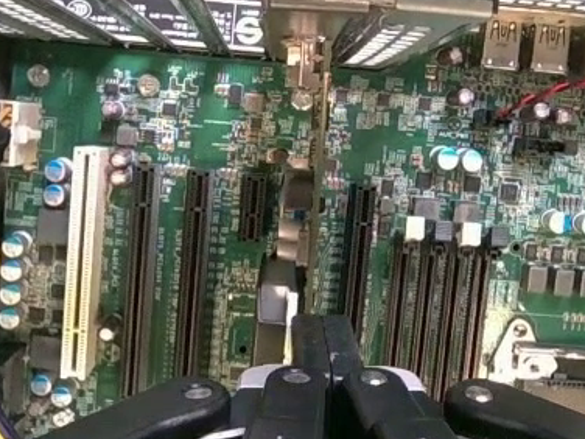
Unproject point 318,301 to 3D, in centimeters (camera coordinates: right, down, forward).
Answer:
(1.0, 3.1, 24.0)

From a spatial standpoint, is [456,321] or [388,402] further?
[456,321]

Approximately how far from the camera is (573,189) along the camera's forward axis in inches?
9.41

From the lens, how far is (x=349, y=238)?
23.6 cm

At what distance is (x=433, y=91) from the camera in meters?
0.232

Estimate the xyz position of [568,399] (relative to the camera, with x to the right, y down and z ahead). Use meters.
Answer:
(0.108, 0.070, 0.248)

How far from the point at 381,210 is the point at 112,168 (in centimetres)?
10.3

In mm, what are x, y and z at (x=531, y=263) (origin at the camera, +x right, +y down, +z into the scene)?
(92, 17, 241)

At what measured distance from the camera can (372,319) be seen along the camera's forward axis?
24.2cm

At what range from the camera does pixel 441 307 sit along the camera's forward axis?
0.241m

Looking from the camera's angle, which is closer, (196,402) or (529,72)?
(196,402)

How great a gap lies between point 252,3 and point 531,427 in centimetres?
9.7

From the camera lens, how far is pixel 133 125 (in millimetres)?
230

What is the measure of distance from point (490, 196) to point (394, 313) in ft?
0.192

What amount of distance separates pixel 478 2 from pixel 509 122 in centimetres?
10.6

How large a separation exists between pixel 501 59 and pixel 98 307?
175 mm

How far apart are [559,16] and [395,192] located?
0.083 m

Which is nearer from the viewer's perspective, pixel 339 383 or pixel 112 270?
pixel 339 383

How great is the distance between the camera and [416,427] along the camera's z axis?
0.315ft

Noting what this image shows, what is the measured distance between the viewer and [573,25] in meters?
0.210

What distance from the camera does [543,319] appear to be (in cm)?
24.5
